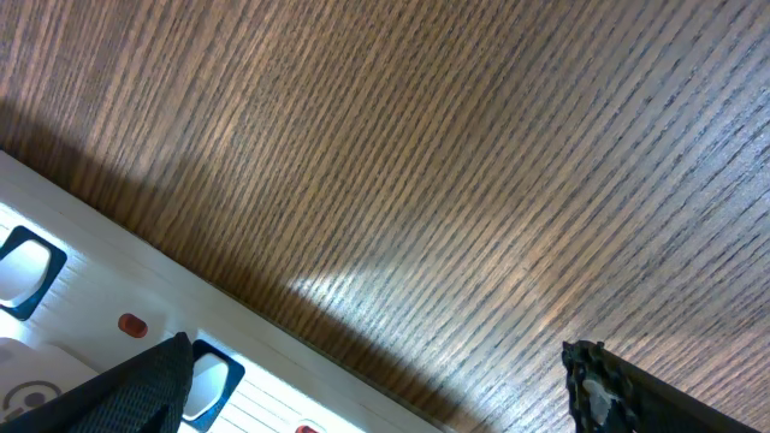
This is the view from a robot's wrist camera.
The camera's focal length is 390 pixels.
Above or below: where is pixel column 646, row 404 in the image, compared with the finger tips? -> below
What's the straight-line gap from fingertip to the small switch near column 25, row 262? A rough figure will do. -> roughly 4 inches
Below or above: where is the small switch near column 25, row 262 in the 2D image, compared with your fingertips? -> above
